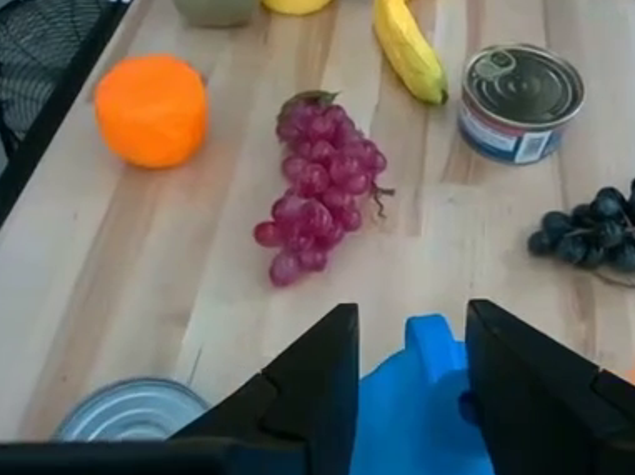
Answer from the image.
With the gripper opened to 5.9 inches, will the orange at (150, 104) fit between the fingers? Yes
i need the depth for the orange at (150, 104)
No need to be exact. 34 centimetres
